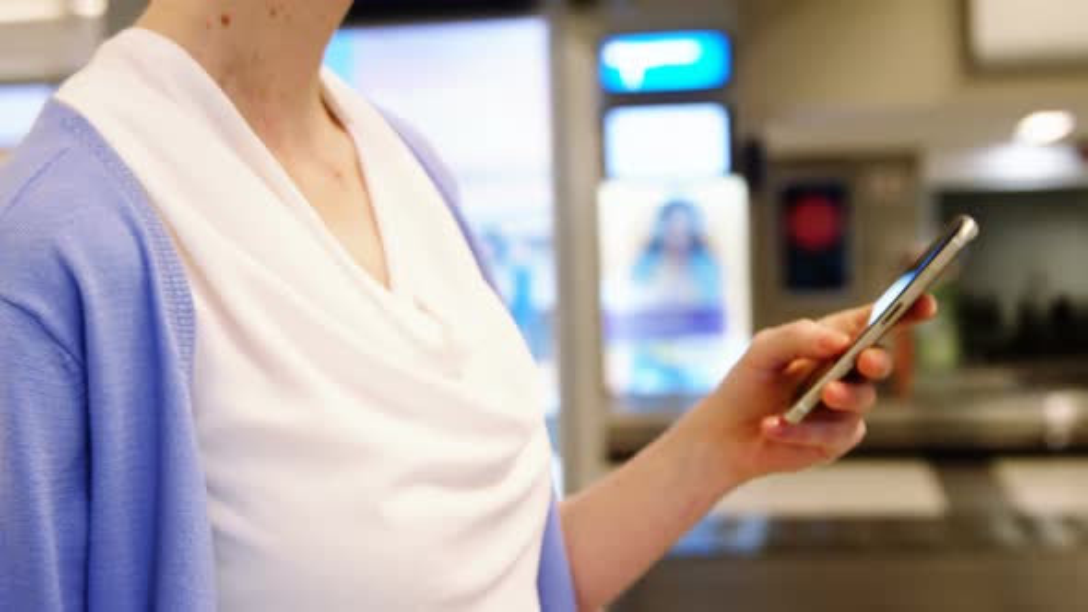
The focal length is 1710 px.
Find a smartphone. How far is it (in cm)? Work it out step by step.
Location: (889, 310)
Edge pixels: (788, 421), (972, 220)
Span in pixels = sqrt((972 - 788)^2 + (421 - 220)^2) = 273 px
Real span ≈ 14.0 cm
Distance from the camera = focal length * real span / span in pixels = 1710 * 14.0 / 273 = 87.7 cm
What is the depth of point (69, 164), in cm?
71.5
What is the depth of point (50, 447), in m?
0.693
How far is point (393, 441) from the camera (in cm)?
78.2
